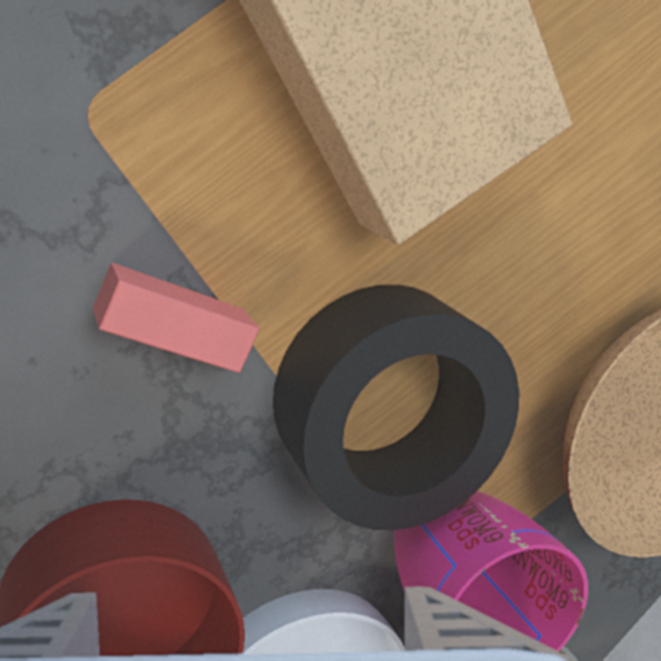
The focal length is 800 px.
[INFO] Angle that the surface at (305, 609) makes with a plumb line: 2°
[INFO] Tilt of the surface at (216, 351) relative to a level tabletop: 0°
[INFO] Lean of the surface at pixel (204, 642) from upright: 2°
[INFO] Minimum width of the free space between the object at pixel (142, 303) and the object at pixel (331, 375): 30 millimeters
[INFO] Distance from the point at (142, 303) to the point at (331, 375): 89 millimeters
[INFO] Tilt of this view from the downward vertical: 30°
